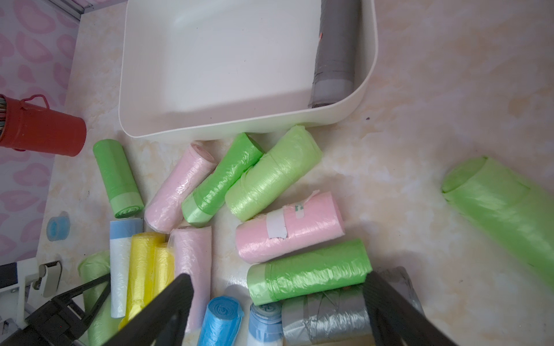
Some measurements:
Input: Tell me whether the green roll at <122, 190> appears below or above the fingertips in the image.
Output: Above
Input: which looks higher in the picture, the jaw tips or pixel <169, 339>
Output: The jaw tips
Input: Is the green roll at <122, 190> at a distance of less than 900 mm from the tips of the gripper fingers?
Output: Yep
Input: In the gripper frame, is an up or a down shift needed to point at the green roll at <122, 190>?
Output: Down
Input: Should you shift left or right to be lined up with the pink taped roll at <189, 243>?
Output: Left
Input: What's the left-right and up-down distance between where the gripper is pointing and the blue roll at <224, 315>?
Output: Left by 68 mm / down by 186 mm
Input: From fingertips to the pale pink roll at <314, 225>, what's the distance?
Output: 127 mm
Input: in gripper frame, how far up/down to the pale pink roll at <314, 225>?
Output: Down by 55 mm
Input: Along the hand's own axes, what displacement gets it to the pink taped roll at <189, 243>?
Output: Left by 121 mm / down by 116 mm / forward by 140 mm
